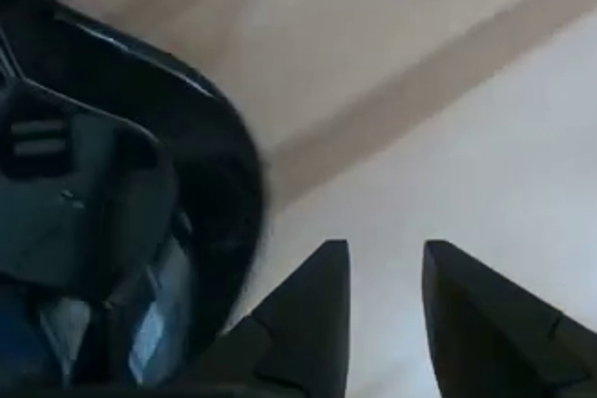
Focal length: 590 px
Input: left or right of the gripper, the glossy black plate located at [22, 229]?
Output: I'm going with left.
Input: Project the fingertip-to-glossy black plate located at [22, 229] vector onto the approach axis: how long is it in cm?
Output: Looks like 1.8 centimeters.
